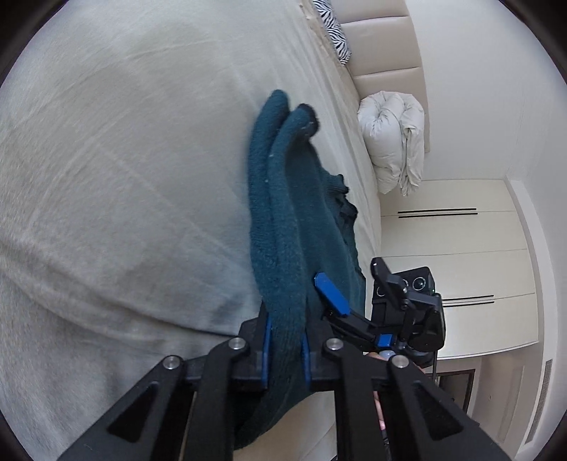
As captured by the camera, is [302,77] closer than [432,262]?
Yes

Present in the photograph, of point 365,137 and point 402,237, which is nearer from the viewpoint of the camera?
point 365,137

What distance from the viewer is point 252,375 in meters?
0.064

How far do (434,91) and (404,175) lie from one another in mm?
901

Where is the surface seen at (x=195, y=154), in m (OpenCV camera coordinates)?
(-0.042, -0.043, 0.093)

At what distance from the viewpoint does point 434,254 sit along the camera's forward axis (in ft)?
5.433

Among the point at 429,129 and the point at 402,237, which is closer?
the point at 429,129

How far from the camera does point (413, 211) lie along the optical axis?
1964 millimetres

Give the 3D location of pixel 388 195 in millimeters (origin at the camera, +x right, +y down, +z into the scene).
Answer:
(1194, -536, 2191)

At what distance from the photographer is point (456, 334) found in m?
1.232

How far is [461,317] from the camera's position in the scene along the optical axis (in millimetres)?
1274

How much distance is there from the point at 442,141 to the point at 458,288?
4.542 ft

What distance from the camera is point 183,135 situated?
8.5 centimetres

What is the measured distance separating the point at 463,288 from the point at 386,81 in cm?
179.3

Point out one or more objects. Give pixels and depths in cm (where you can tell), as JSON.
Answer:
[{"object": "rolled white duvet", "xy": [393, 141], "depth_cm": 102.7}, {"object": "beige bed", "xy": [117, 177]}, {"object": "dark teal knitted sweater", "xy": [287, 212]}, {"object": "zebra-print pillow", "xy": [335, 32]}]

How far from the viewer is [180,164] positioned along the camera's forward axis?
0.085 meters

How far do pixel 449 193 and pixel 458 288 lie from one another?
1.069 metres

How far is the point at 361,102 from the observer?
3.962 feet
